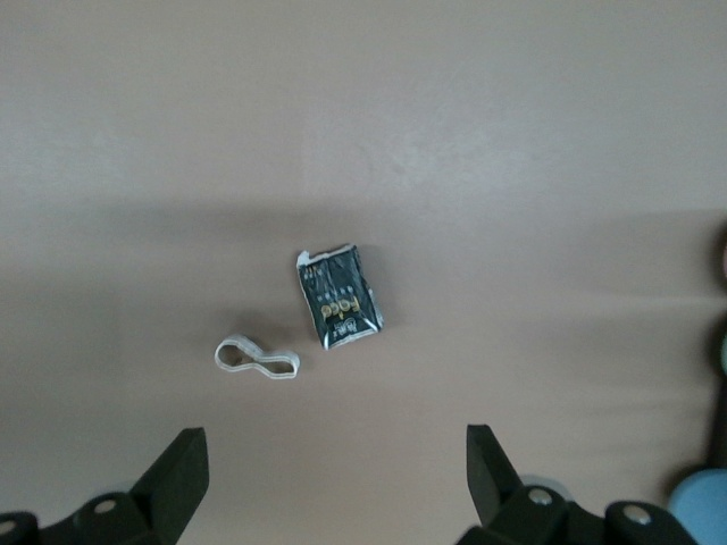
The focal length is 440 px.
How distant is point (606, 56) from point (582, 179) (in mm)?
94

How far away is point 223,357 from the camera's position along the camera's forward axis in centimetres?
38.2

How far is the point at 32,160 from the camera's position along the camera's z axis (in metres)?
0.35

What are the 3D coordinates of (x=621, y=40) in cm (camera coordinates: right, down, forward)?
(19.5, -17.9, 33.2)

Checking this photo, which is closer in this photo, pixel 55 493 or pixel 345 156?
pixel 345 156

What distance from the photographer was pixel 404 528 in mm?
414

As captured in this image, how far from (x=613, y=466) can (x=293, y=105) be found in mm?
426

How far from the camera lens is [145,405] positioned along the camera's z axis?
1.278ft

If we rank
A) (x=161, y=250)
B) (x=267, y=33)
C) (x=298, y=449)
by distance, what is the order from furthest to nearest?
1. (x=298, y=449)
2. (x=161, y=250)
3. (x=267, y=33)

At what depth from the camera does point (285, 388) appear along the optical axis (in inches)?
15.24

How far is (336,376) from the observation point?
38.5 cm

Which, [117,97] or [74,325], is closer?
[117,97]

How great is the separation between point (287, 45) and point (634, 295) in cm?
34.8

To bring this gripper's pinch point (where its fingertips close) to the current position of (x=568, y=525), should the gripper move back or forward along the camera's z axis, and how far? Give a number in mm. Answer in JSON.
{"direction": "back", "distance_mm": 67}

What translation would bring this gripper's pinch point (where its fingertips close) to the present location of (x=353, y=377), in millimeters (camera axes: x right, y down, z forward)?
(0, 31, 221)

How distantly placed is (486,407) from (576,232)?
169mm

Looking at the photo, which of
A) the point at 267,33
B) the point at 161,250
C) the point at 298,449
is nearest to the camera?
the point at 267,33

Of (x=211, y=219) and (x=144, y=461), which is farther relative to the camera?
(x=144, y=461)

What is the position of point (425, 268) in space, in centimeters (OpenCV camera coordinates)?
(4.9, -0.5, 36.6)

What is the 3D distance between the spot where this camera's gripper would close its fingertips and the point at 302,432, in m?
0.25

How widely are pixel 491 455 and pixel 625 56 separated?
345 millimetres

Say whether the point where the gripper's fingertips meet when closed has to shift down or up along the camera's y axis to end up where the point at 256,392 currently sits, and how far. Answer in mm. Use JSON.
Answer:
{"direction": "down", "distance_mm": 45}

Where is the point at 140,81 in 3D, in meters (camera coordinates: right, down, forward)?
(-0.175, -0.149, 0.337)

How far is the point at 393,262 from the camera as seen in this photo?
14.40 inches

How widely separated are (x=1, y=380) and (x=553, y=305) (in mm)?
485

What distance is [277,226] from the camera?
0.36m

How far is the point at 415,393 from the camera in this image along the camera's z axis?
0.39m
